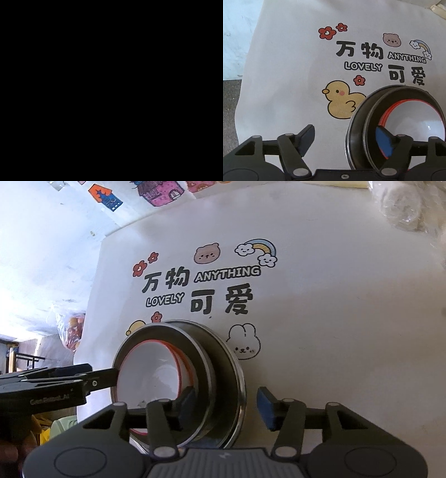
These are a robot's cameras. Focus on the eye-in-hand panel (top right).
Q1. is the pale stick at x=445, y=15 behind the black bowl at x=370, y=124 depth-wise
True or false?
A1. True

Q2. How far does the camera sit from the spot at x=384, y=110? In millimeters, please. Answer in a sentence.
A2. The depth at the spot at x=384, y=110 is 171 mm.

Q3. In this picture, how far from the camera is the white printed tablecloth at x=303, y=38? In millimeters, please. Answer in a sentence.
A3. The camera is separated from the white printed tablecloth at x=303, y=38 by 264 mm.

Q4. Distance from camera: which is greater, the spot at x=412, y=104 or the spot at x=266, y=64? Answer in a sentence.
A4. In this photo, of the spot at x=412, y=104 and the spot at x=266, y=64, the more distant one is the spot at x=266, y=64.

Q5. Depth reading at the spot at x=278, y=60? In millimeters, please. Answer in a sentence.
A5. From the lens, the spot at x=278, y=60 is about 250 mm away.

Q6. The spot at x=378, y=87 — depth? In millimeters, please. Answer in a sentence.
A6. The depth at the spot at x=378, y=87 is 247 mm.

